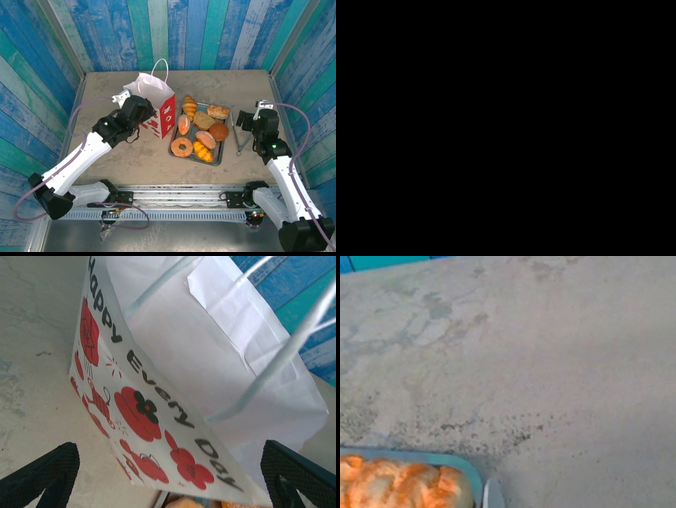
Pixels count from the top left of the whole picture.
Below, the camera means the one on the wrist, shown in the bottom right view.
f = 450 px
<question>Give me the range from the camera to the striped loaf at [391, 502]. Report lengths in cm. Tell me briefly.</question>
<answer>The striped loaf at [391, 502] lies at roughly 28.9 cm from the camera.</answer>
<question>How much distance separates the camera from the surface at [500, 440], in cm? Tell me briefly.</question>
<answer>The range from the camera to the surface at [500, 440] is 37.5 cm.</answer>
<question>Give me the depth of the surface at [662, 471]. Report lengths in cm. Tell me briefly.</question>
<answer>The surface at [662, 471] has a depth from the camera of 33.8 cm.</answer>
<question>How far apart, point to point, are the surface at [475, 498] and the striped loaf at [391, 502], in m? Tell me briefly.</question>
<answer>The surface at [475, 498] and the striped loaf at [391, 502] sit about 0.068 m from each other.</answer>
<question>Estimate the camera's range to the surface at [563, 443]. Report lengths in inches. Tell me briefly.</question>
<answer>From the viewpoint of this photo, the surface at [563, 443] is 14.4 in away.</answer>
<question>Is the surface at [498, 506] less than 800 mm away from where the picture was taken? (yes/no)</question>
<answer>Yes.</answer>
